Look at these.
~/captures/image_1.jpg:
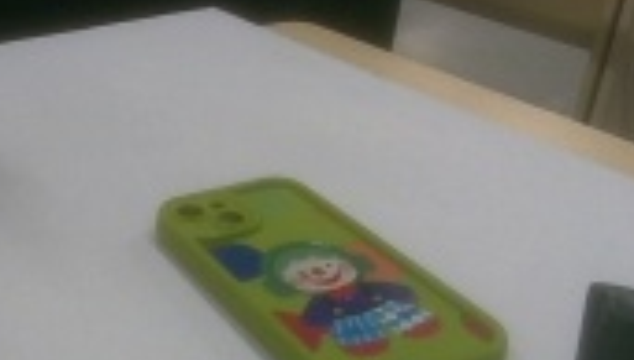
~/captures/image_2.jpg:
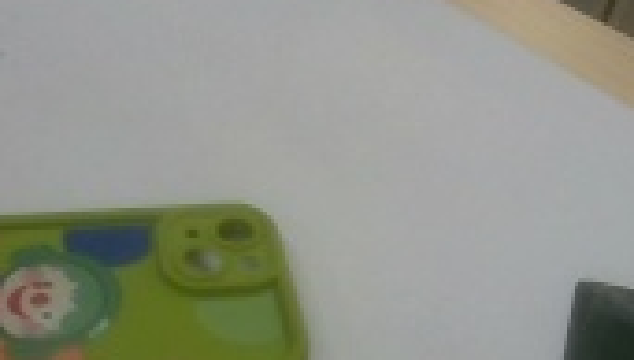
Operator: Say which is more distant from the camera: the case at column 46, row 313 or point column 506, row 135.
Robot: point column 506, row 135
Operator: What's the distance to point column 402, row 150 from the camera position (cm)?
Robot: 34.0
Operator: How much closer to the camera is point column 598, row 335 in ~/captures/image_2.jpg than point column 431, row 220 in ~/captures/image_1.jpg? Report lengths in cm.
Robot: 29.6
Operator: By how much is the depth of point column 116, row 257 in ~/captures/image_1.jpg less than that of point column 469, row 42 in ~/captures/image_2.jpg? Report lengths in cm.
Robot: 8.1
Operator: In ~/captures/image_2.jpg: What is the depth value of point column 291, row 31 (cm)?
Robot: 40.4
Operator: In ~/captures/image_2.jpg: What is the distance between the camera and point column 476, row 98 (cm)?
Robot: 37.9
